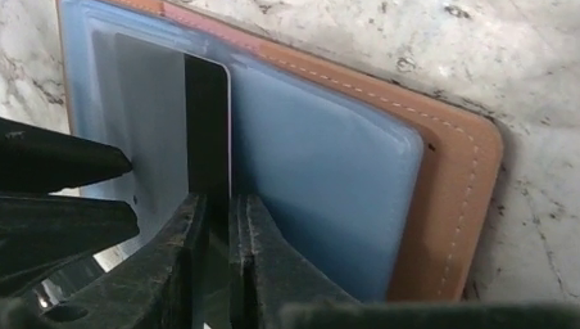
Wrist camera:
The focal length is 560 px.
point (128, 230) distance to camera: 16.9 centimetres
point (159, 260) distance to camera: 9.5 centimetres
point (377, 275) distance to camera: 12.1 centimetres
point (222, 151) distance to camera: 14.3 centimetres
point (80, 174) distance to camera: 17.5 centimetres
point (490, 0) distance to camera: 9.3 centimetres
